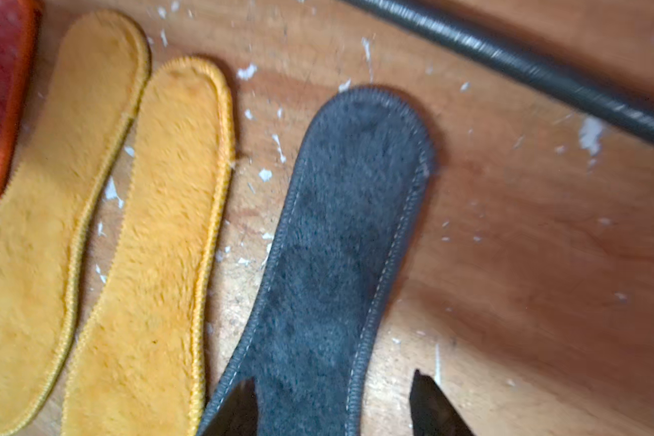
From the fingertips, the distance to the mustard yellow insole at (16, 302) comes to 0.213 m.
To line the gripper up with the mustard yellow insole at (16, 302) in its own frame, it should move 0.187 m to the left and 0.049 m down.
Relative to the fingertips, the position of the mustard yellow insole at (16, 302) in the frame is higher.
